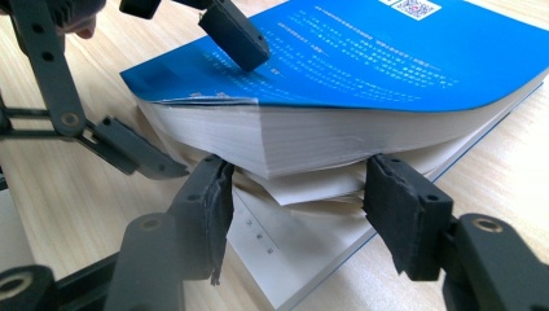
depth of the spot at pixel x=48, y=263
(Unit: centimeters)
It's about 14.2 cm away.
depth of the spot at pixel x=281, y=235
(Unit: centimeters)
It's about 14.6 cm away.
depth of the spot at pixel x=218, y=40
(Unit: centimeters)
It's about 16.5 cm away.
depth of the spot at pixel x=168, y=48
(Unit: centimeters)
It's about 24.6 cm away.
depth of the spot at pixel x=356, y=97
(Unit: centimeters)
It's about 15.0 cm away.
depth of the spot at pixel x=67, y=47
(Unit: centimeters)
It's about 25.3 cm away.
